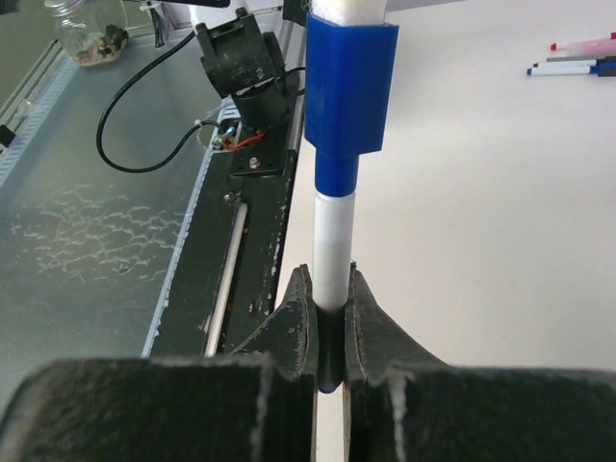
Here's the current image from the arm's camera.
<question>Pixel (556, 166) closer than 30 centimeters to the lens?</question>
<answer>No.</answer>
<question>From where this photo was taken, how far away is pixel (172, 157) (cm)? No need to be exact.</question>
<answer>59 centimeters.</answer>
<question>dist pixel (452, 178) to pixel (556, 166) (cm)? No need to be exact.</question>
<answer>11 centimeters.</answer>
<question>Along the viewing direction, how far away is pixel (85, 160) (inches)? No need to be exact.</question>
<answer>25 inches.</answer>
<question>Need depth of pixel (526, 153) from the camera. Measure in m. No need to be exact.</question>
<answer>0.45 meters.</answer>
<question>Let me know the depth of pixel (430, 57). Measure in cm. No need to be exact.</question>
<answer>58 centimeters.</answer>
